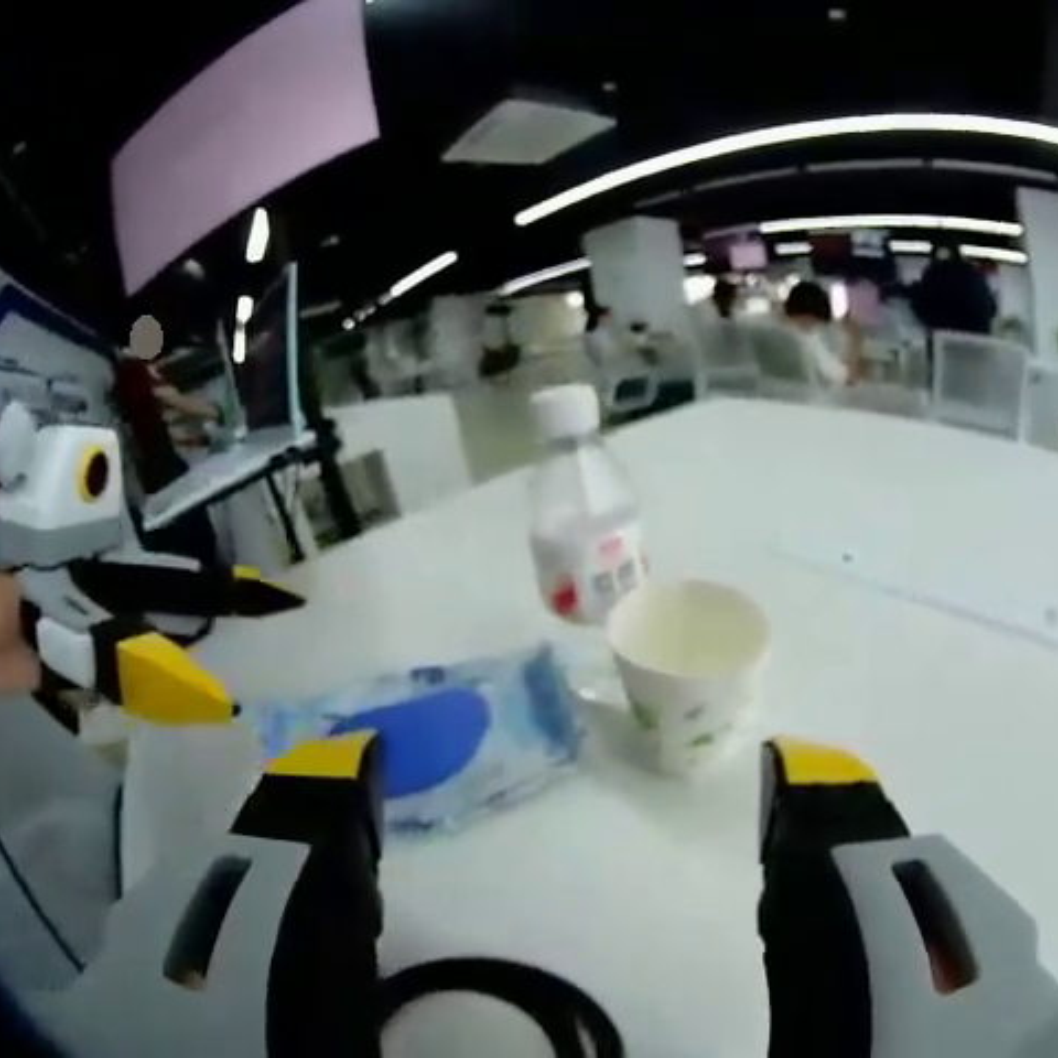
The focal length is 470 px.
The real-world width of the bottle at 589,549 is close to 5.0cm.
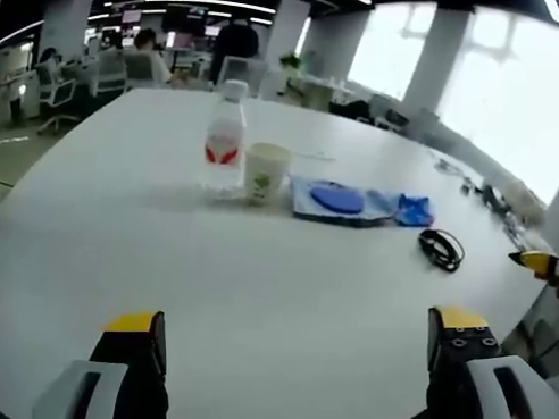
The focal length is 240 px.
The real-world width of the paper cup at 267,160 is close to 5.9cm.
